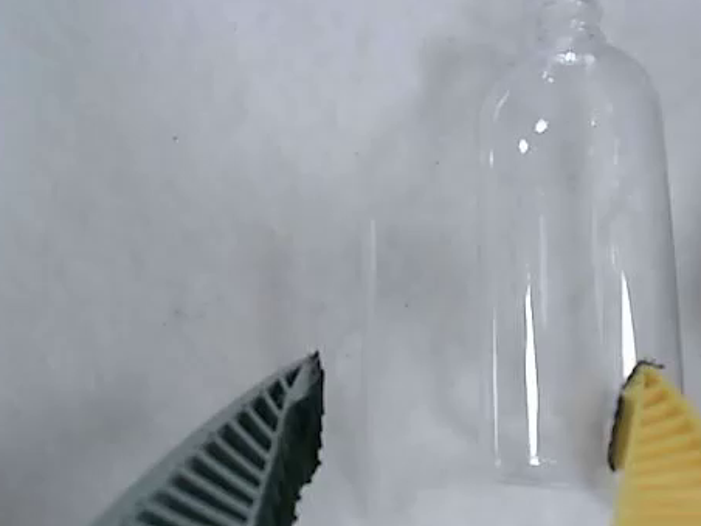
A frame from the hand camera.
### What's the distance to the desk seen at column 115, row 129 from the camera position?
17.9cm

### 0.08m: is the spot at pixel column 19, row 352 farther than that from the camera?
yes

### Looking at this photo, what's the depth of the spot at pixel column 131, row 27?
18.6cm

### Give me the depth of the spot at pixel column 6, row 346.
16.7cm

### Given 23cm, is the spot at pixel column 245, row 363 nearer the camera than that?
yes

